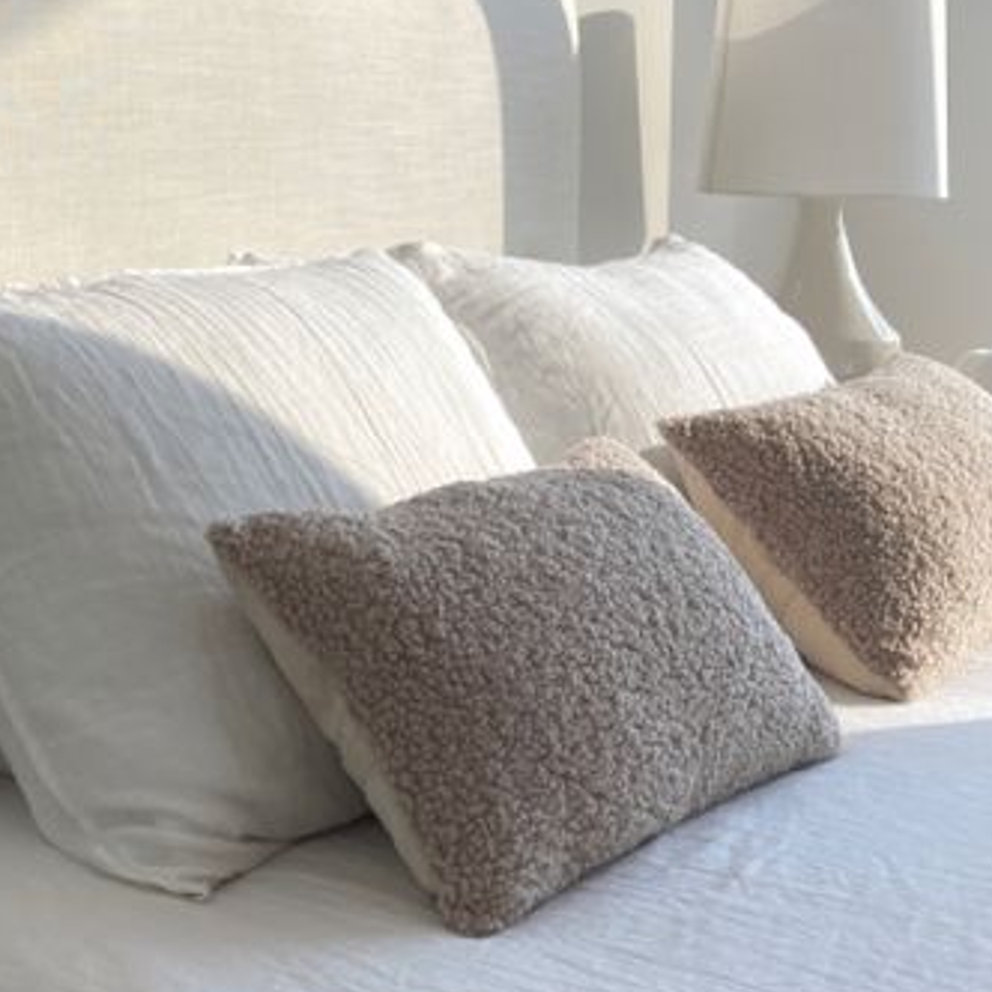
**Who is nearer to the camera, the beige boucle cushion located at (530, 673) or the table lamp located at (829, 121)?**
The beige boucle cushion, it seems.

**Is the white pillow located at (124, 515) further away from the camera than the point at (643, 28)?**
no

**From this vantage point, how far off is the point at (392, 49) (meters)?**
Close to 3.036 m.

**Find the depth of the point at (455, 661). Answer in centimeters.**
The camera is 198.6 cm from the point at (455, 661).

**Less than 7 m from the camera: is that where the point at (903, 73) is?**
yes

